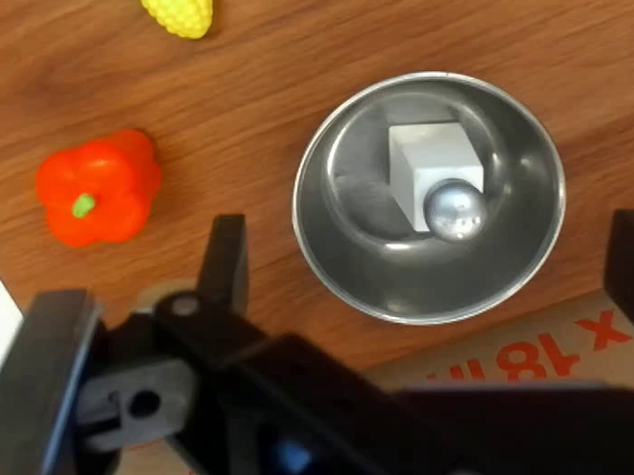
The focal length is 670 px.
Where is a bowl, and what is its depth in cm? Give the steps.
Pixel: (416, 288)
Endpoints: (292, 198), (565, 198)
Apparent size = 565 − 292 = 273 px
Actual size ≈ 12.6 cm
Distance = focal length × actual size / apparent size = 670 × 12.6 / 273 = 30.9 cm
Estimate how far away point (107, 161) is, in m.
0.287
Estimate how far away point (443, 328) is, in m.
0.386
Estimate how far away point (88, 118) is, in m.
0.341
